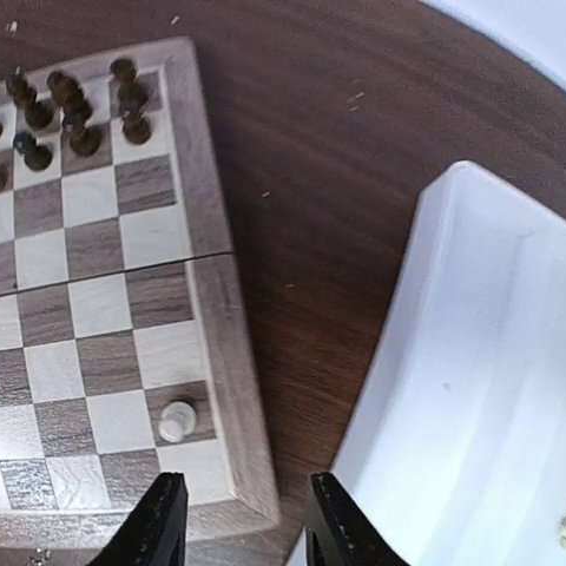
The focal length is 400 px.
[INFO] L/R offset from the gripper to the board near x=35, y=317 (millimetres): 107 to the left
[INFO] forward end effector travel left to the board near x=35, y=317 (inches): 4
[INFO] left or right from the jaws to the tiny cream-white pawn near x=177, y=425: left
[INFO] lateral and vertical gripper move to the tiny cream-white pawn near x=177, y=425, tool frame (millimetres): 30 to the left, 43 down
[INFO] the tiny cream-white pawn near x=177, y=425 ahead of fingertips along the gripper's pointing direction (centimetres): 7
